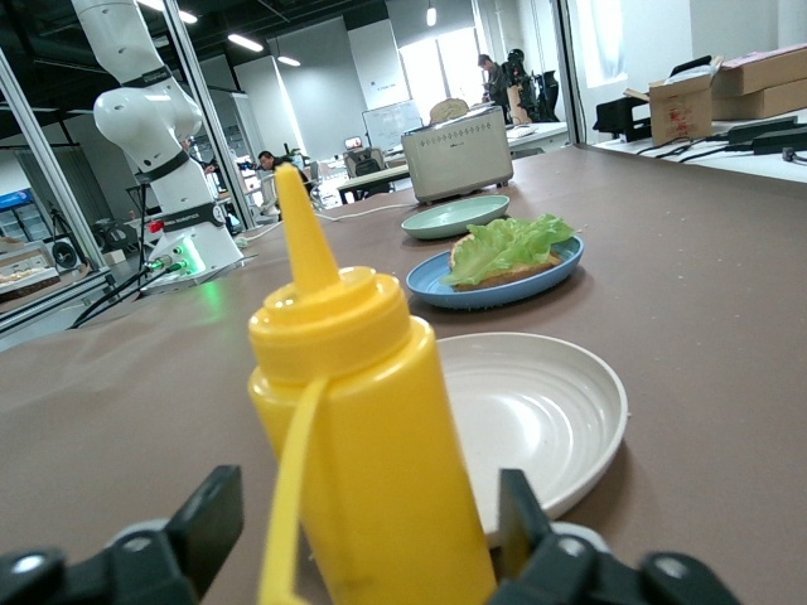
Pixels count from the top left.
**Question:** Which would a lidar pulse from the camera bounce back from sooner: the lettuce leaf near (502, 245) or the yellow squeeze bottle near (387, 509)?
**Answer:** the yellow squeeze bottle

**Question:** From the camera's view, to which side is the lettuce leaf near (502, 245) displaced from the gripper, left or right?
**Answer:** right

